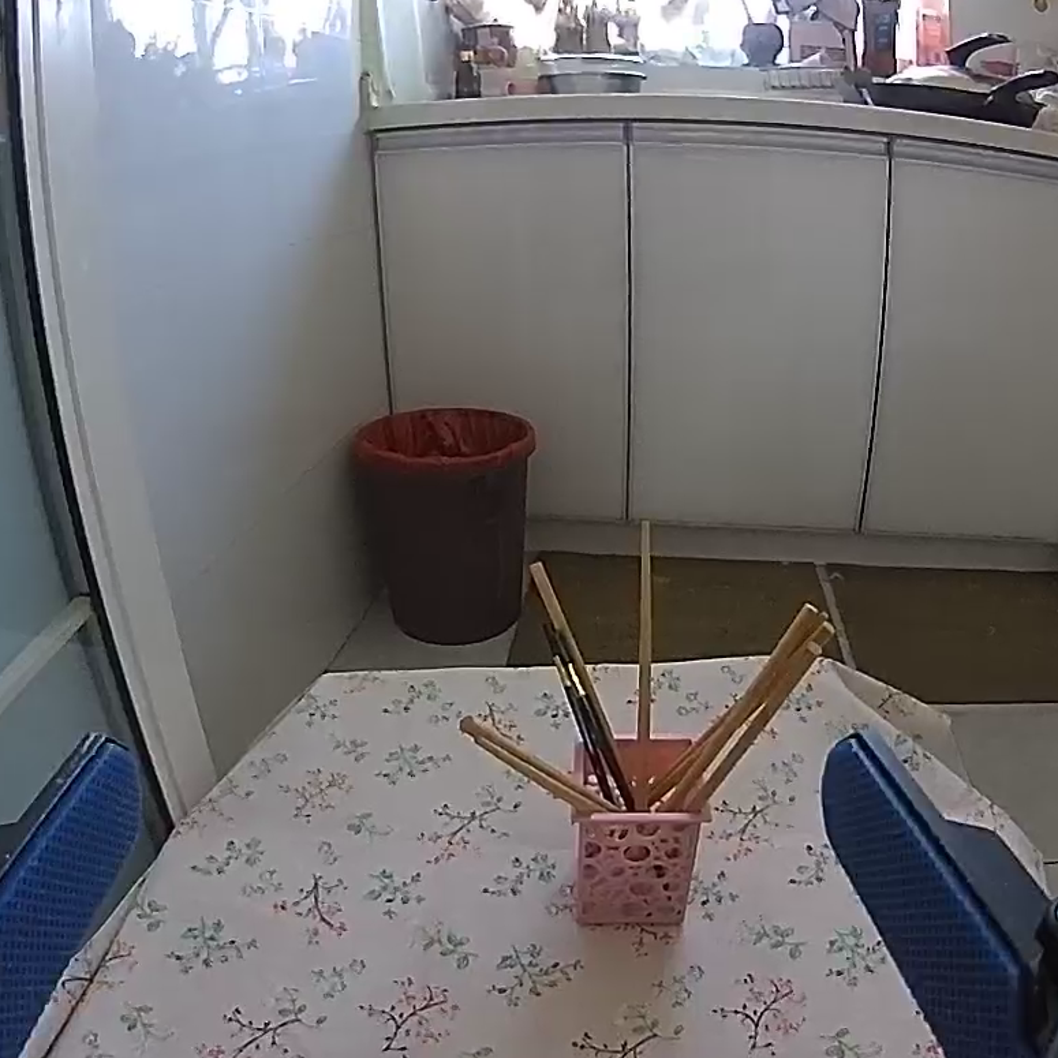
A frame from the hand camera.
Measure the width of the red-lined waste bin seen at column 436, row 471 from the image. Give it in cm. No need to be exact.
23 centimetres
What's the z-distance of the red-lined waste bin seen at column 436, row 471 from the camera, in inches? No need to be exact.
44 inches
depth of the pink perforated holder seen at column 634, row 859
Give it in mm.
448 millimetres
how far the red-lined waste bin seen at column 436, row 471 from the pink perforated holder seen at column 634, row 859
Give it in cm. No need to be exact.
73 centimetres
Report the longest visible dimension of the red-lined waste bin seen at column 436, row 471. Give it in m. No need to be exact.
0.37 metres
